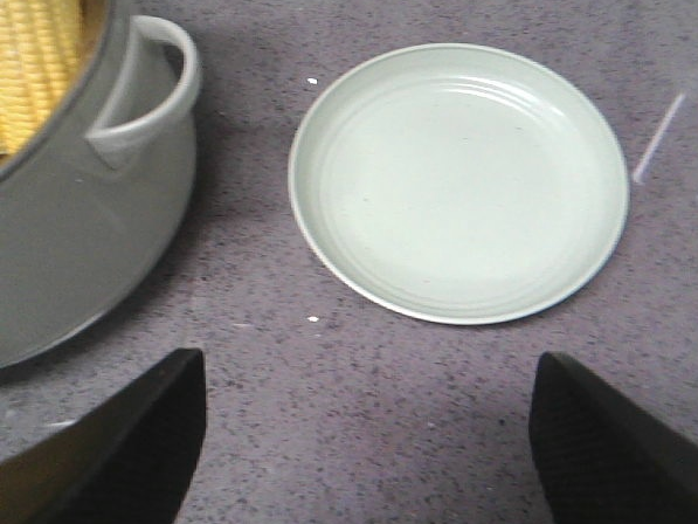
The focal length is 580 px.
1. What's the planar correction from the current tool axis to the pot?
Go 4.8 inches left and 0.1 inches up.
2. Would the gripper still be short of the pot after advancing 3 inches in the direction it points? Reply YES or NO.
YES
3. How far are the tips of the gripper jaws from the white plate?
That's about 10.2 inches.
